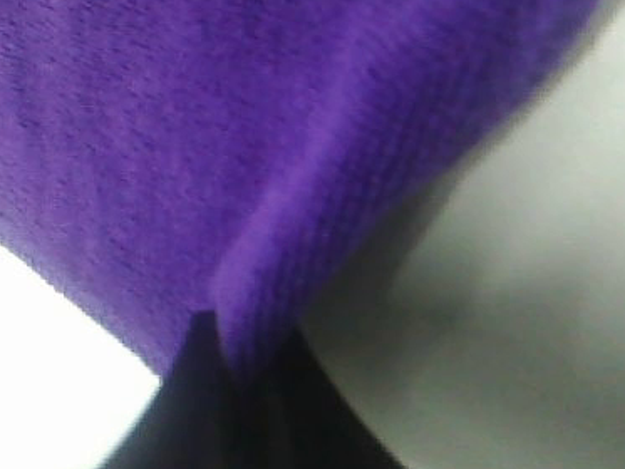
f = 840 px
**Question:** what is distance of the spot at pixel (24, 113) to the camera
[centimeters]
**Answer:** About 15.3 cm.

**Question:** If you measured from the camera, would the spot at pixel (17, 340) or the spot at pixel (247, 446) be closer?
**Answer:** The spot at pixel (247, 446).

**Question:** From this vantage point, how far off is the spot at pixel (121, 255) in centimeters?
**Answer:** About 14.7 cm.

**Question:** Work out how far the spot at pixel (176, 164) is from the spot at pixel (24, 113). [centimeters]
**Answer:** About 4.1 cm.

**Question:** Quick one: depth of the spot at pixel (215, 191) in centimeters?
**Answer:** About 12.7 cm.

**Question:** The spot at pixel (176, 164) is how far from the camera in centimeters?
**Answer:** About 13.2 cm.

